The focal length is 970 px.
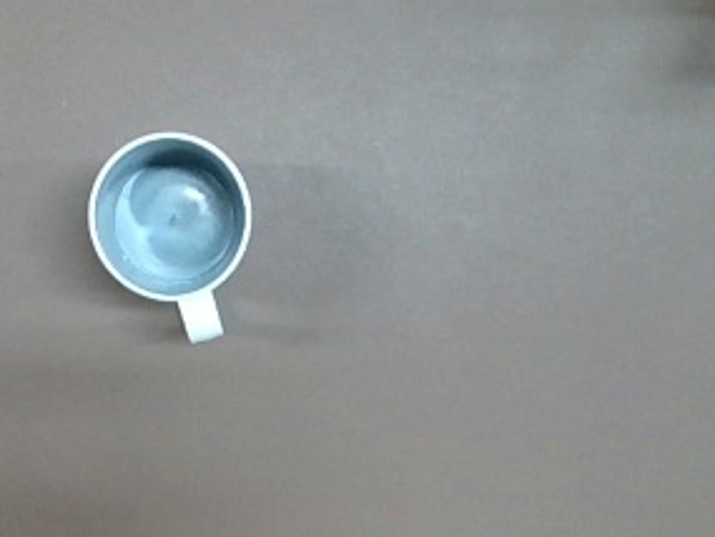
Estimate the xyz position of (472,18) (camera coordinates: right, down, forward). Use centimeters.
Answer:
(6.3, -14.2, 60.0)

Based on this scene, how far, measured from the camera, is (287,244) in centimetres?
58.8

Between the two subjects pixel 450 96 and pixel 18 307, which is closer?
pixel 18 307

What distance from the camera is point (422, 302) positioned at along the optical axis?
1.972 feet

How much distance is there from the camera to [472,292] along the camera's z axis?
605 mm

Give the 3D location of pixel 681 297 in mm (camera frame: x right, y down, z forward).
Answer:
(191, 20, 625)

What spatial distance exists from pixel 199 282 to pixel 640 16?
0.298 m

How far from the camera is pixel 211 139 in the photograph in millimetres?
579

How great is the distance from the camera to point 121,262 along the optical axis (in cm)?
52.6

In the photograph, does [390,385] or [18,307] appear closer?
[18,307]

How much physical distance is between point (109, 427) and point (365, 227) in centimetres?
19.6

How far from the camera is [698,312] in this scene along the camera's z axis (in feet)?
2.056

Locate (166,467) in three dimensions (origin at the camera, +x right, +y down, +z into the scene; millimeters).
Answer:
(-117, 122, 580)

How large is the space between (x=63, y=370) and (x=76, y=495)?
7.9 cm

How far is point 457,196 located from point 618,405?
16.2 cm

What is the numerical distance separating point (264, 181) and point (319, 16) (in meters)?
0.099

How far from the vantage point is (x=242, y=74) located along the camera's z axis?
22.87 inches

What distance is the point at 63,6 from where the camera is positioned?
0.564 m

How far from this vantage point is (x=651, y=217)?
62.0cm

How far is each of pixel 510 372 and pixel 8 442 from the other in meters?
0.310

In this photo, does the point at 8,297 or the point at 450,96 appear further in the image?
the point at 450,96
